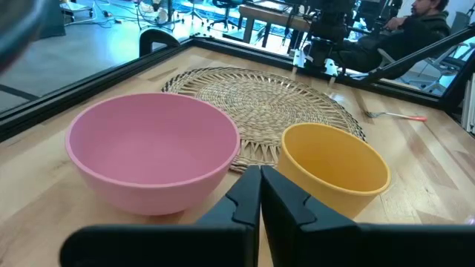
Estimate the distance from the fingertips to the pink bowl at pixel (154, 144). Answer in cm.

20.7 cm

